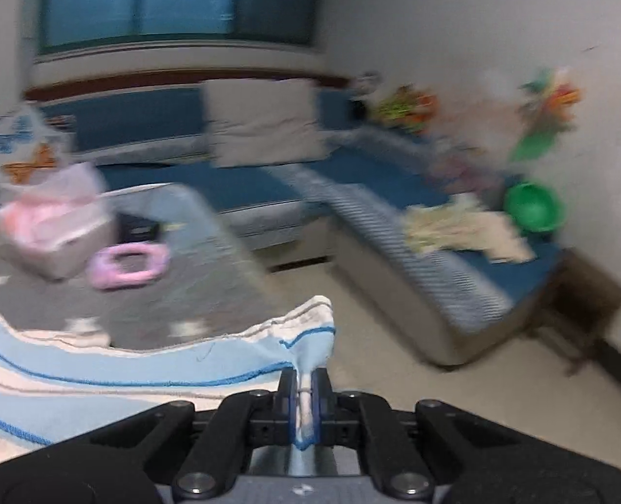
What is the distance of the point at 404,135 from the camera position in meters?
1.819

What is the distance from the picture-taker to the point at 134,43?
187.5 centimetres

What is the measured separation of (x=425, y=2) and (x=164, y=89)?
150.5cm

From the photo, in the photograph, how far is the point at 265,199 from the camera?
1377 millimetres

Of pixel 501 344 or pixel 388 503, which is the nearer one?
pixel 388 503

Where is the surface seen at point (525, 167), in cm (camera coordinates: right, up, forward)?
(95.1, 39.6, 138.5)

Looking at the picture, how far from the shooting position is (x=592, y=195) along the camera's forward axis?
45.66 inches

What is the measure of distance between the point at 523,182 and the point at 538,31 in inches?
28.92

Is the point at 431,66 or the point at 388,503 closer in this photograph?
the point at 388,503

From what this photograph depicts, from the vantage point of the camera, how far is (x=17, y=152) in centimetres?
103.5

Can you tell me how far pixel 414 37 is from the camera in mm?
1791

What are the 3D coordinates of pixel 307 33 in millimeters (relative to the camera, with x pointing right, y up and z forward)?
(-13, 1766, 2543)

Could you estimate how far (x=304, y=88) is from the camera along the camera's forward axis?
179.8cm

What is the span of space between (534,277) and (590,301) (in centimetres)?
33.8

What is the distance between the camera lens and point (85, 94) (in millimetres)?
1461

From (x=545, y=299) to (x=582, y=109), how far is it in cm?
82.4

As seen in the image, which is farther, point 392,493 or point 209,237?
point 209,237
